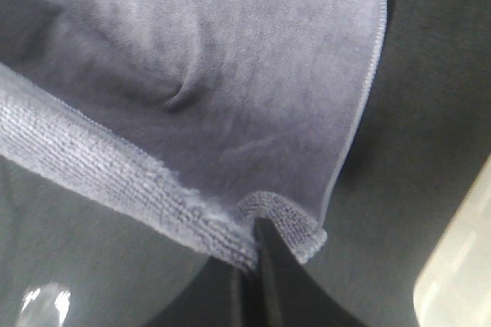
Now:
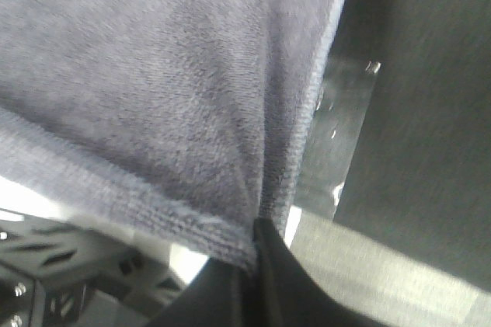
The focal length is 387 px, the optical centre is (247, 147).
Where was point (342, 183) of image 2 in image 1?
out of view
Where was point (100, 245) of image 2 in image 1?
out of view
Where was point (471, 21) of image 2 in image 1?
out of view
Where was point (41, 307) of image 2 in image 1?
out of view
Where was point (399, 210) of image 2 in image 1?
out of view
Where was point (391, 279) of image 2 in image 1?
out of view
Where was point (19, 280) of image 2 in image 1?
out of view
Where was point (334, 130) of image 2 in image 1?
out of view
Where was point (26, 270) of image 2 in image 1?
out of view
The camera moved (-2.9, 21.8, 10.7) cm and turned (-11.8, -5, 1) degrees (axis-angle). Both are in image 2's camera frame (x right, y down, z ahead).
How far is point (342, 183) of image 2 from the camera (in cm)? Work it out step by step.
Match in image 1: out of view, so can't triangulate
Depth ≈ 29.1 cm
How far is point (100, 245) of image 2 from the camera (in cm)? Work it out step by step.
Match in image 1: out of view, so can't triangulate
Depth ≈ 50.6 cm
